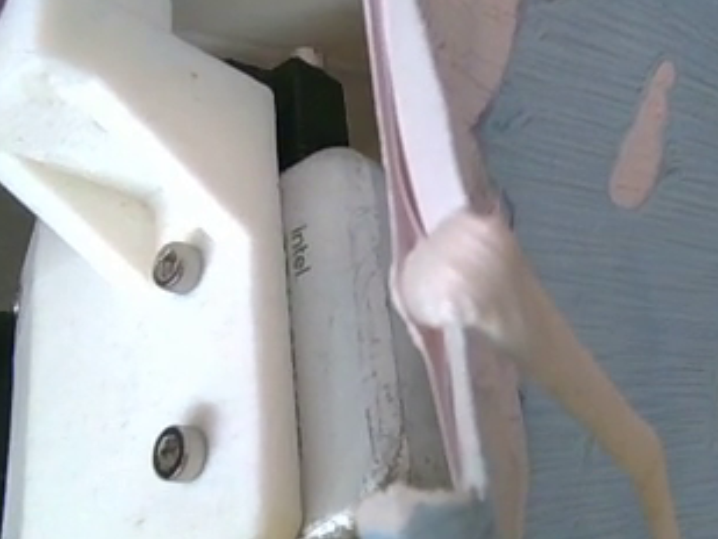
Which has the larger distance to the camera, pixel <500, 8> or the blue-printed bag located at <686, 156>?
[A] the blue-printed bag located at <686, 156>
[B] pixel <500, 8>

[A]

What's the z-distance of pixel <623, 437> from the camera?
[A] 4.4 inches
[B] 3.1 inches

[A]

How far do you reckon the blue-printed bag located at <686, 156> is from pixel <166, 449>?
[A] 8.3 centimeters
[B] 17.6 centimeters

[A]

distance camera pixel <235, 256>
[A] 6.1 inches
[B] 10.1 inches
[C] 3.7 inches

[C]

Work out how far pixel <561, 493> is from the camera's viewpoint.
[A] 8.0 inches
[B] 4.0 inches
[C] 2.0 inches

[B]

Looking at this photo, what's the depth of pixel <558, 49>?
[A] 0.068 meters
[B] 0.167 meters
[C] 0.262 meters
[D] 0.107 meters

[D]

